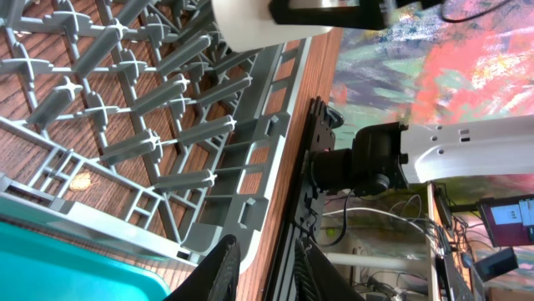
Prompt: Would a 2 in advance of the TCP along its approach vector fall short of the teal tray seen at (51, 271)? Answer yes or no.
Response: Yes

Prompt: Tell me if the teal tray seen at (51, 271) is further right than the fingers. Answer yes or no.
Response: No

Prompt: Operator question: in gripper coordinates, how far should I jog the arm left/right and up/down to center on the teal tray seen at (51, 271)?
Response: Left 6.3 in, down 3.7 in

